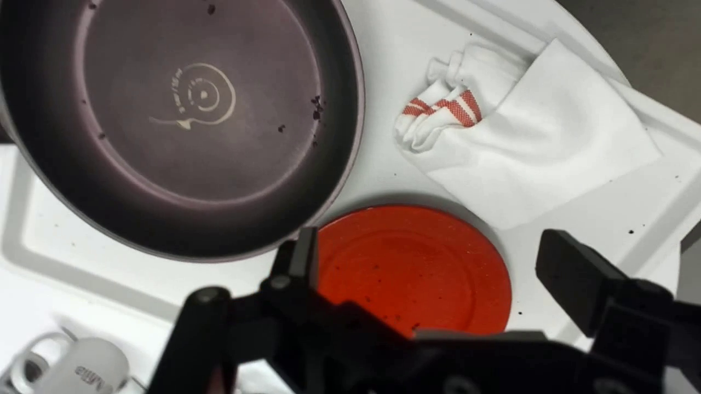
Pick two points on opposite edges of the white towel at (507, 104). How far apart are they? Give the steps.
True span ≈ 17.8 cm
Opposite edges: (479, 46), (557, 207)
Span in pixels = √((557 − 479)² + (207 − 46)²) = 179 px
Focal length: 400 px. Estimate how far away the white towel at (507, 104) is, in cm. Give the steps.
Depth = focal length × true span ÷ span in pixels = 400 × 17.8 ÷ 179 = 39.8 cm
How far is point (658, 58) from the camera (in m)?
1.060
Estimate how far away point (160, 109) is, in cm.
39.6
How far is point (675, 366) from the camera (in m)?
0.117
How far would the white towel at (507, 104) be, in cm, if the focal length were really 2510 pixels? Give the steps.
Depth = focal length × true span ÷ span in pixels = 2510 × 17.8 ÷ 179 = 249.6 cm
